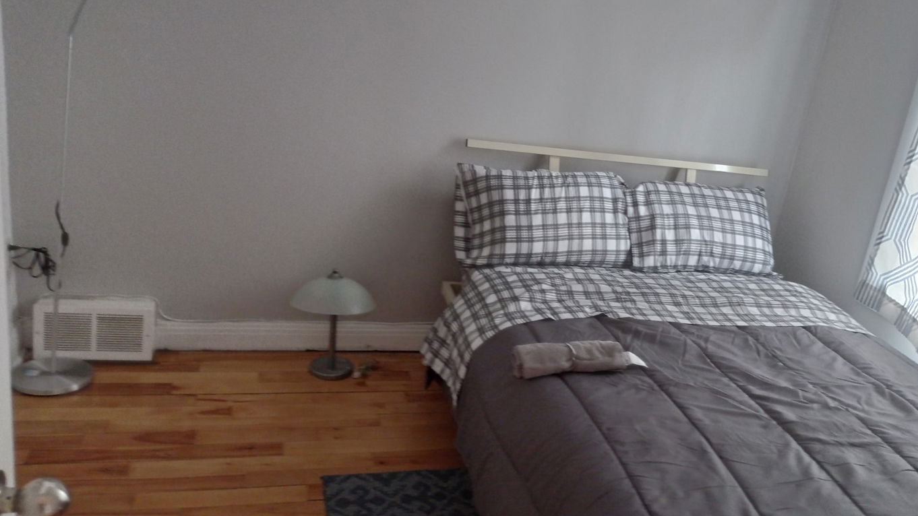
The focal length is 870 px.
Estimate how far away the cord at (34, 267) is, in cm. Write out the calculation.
Edge pixels: (7, 247), (59, 282)
Actual size ≈ 20.8 cm
Size in the image = √((59 - 7)² + (282 - 247)²) = 63 px
Depth = focal length · actual size / size in the image = 870 · 20.8 / 63 = 287.2 cm
